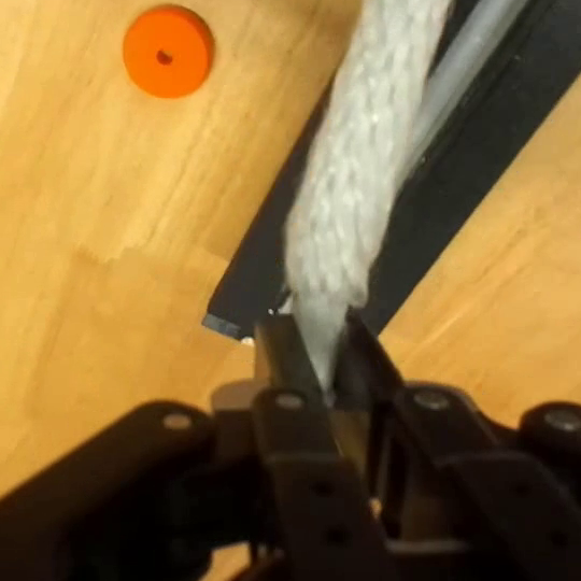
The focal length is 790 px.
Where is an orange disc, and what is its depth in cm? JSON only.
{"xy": [169, 44], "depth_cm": 32.0}
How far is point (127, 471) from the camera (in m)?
0.108
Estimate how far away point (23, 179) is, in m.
0.386
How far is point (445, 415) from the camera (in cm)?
12.4
